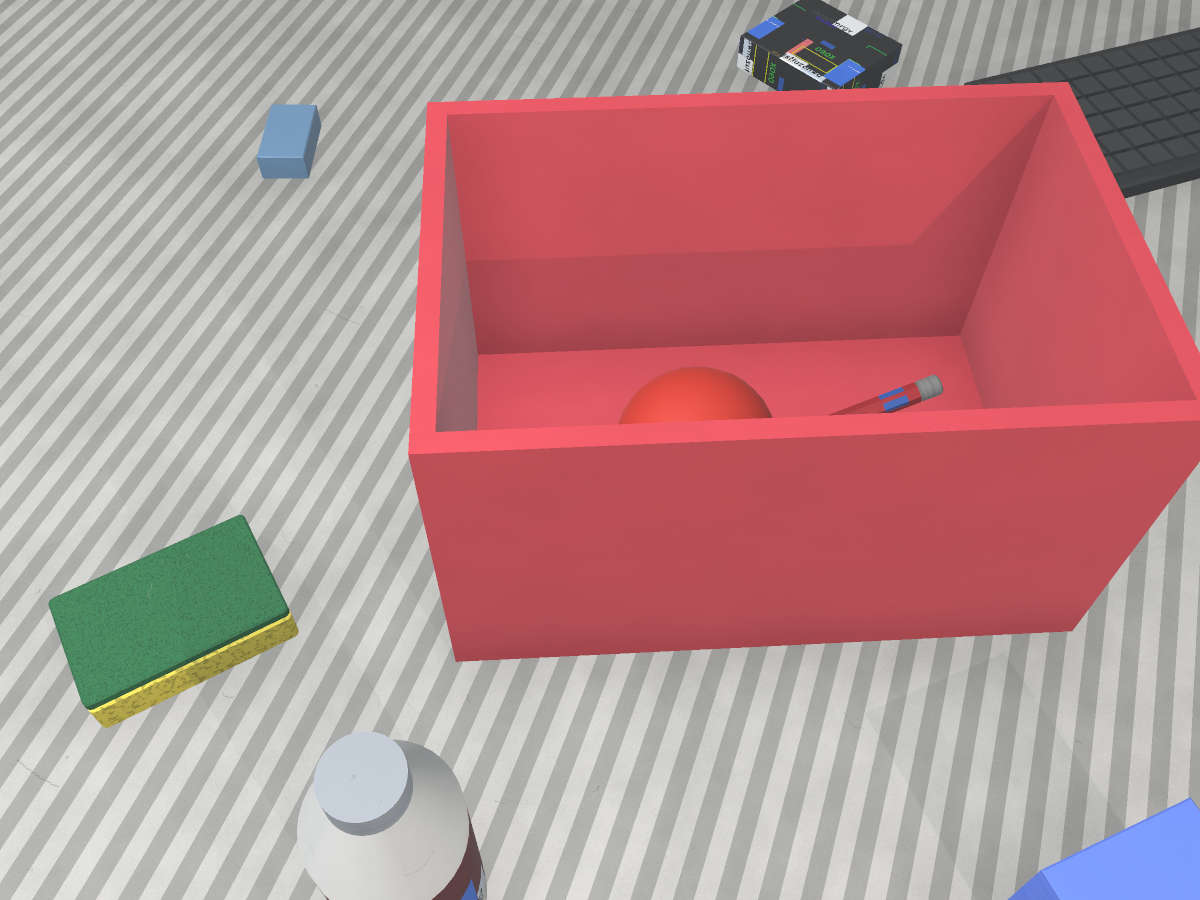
what depth is the sponge near (170, 621) at
[A] 104 cm [B] 52 cm [C] 206 cm [D] 411 cm
B
Let me know the depth of the bottle near (388, 825).
[A] 14 cm [B] 23 cm [C] 58 cm [D] 36 cm
D
How far away does the surface at (355, 552) sit from the point where this was shot?
[A] 39 cm [B] 57 cm
B
Is the camera closer to the surface at (8, 623) than to the block near (289, 141)?
[A] Yes [B] No
A
depth from camera for the surface at (1047, 399)
[A] 88 cm [B] 54 cm
B
